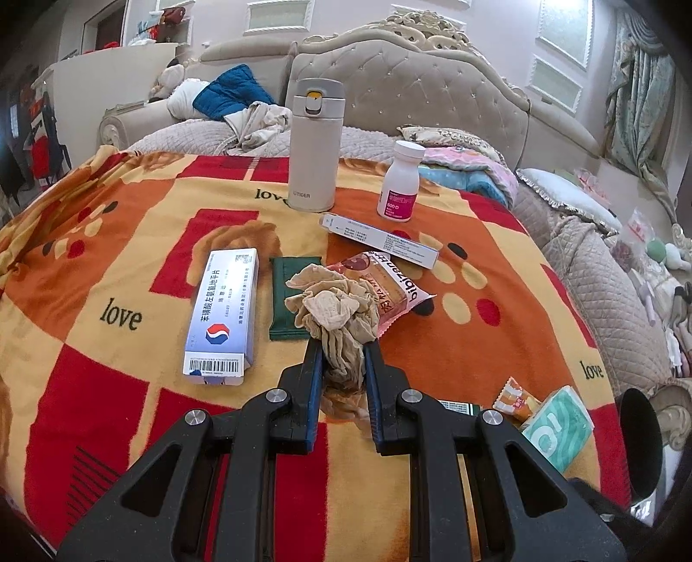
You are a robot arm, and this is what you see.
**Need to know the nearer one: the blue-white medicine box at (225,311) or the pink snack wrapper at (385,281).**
blue-white medicine box

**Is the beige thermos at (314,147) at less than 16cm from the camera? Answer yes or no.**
no

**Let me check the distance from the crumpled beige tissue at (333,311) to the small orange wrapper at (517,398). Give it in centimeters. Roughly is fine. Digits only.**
18

